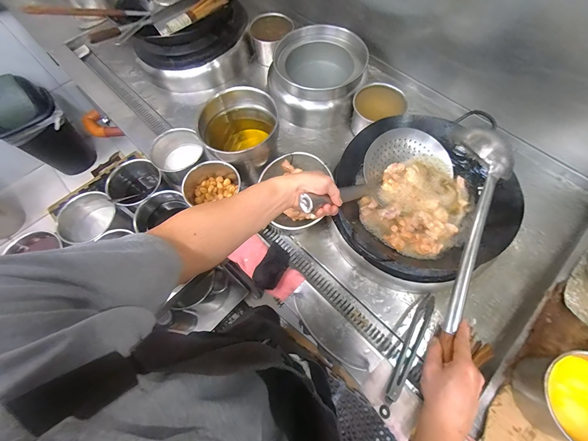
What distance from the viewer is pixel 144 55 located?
990 millimetres

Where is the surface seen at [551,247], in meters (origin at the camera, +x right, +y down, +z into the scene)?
(0.726, 0.075, 0.774)

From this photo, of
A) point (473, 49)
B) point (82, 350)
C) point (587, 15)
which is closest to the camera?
point (82, 350)

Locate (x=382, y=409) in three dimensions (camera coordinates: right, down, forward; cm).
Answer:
(18.1, 38.6, 56.1)

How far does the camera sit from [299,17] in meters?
1.234

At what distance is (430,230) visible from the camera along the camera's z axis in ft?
2.052

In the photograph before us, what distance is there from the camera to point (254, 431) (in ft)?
0.733

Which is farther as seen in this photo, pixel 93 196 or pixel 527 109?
pixel 527 109

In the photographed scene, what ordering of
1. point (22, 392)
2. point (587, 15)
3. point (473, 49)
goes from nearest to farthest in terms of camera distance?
point (22, 392)
point (587, 15)
point (473, 49)

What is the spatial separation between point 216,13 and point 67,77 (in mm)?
950

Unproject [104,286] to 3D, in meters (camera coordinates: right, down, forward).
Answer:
(-0.162, 0.056, 0.234)

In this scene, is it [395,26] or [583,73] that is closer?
[583,73]

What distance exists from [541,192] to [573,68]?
342 millimetres

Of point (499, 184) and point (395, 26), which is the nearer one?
point (499, 184)

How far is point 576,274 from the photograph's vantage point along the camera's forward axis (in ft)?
2.252

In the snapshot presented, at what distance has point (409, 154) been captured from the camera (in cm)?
73.1

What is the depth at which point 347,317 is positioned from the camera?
2.440 feet

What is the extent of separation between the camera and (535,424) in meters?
0.575

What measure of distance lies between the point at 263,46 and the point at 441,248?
0.995 meters

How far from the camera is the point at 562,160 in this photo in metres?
0.852

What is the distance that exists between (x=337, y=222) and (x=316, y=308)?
234 millimetres

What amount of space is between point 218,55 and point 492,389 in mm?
1317

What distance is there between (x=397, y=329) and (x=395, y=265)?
0.597ft
